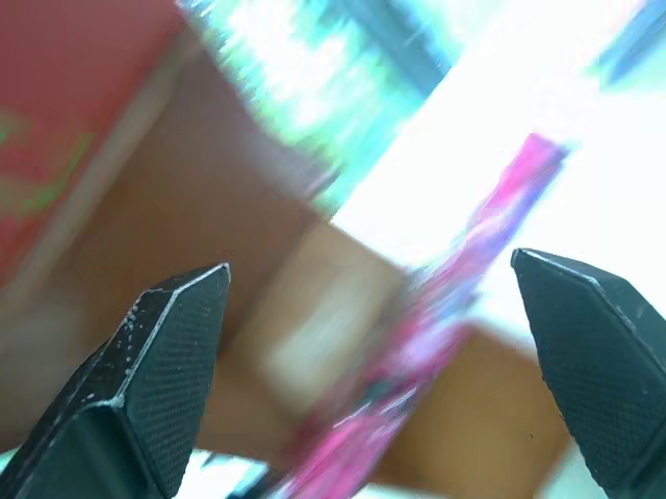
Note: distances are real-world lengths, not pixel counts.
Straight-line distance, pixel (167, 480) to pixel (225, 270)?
Around 4.9 centimeters.

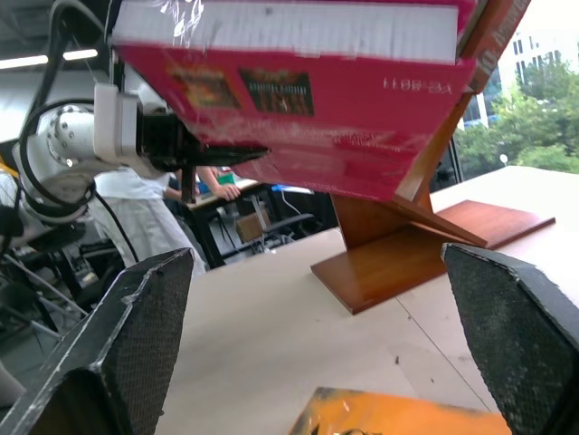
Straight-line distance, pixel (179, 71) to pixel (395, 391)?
Around 27.7 centimeters.

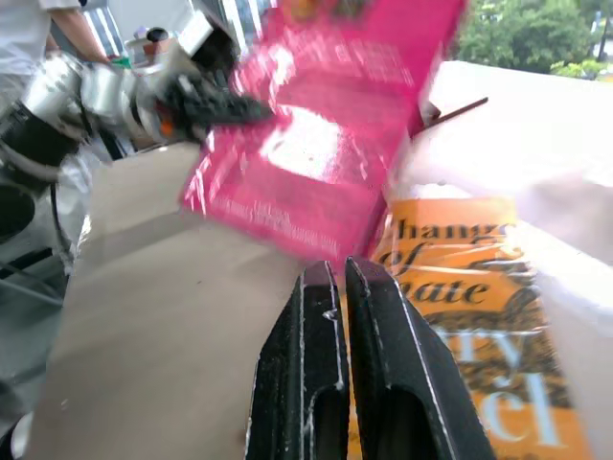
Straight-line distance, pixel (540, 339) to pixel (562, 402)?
Around 3.4 centimeters.

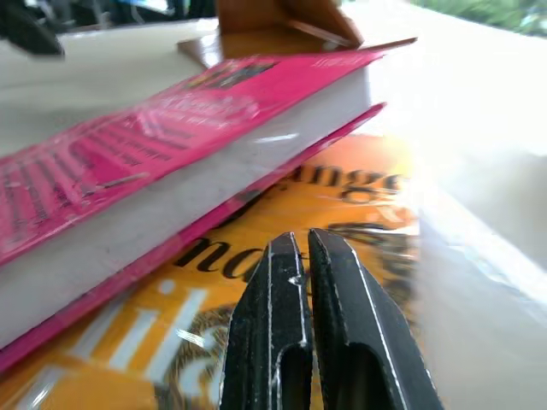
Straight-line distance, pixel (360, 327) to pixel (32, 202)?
Around 11.5 centimeters.

